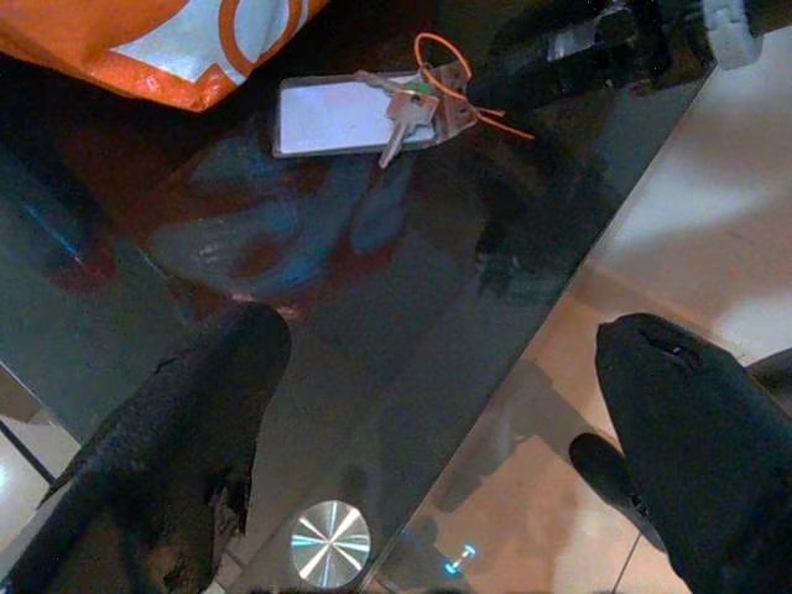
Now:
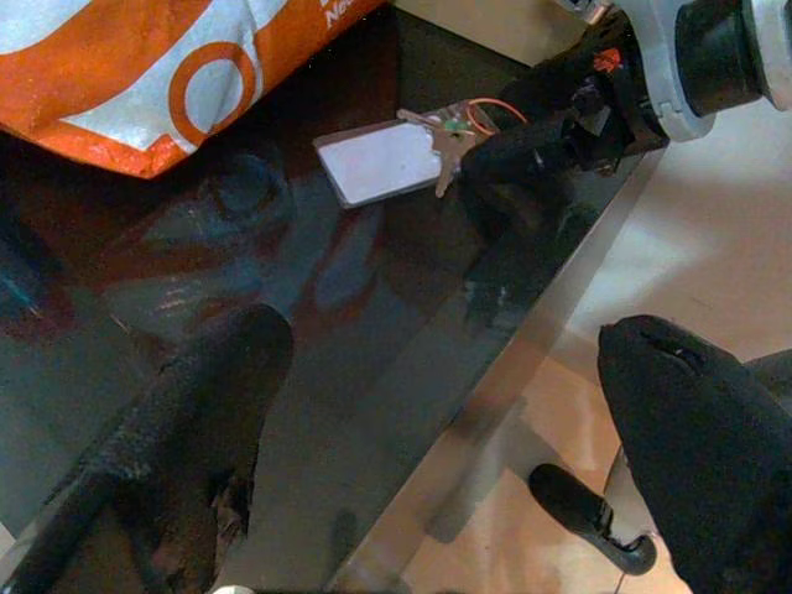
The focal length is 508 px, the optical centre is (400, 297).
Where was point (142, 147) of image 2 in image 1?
[192, 79]
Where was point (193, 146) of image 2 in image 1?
[242, 77]
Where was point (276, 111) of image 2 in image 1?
[322, 41]
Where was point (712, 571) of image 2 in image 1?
on the gripper
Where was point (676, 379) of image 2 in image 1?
on the gripper
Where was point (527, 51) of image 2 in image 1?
out of view
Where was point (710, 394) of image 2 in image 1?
on the gripper
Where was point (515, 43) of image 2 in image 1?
out of view
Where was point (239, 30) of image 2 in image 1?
out of view
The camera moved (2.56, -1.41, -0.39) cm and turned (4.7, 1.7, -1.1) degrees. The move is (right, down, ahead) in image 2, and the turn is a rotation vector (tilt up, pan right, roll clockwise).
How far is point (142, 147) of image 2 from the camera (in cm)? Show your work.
In image 1: (192, 79)
Lens distortion: small
Without the rotation = (192, 79) rotated by (-4.7, -1.7, 1.1) degrees = (185, 120)
Parallax in x = 185 - 142 = 43 px
Pixels from centre = 185 - 400 = -215 px
Depth = (focal length * move right - pixels from centre * move ahead) / parallax = (508 * 2.56 - (-215) * (-0.39)) / 43 = (1300.48 - 83.85) / 43 = 1216.63 / 43 = 28.3 cm
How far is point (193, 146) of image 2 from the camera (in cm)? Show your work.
In image 1: (242, 77)
Lens distortion: small
Without the rotation = (242, 77) rotated by (-4.7, -1.7, 1.1) degrees = (234, 120)
Parallax in x = 234 - 193 = 41 px
Pixels from centre = 234 - 400 = -166 px
Depth = (focal length * move right - pixels from centre * move ahead) / parallax = (508 * 2.56 - (-166) * (-0.39)) / 41 = (1300.48 - 64.74) / 41 = 1235.74 / 41 = 30.1 cm
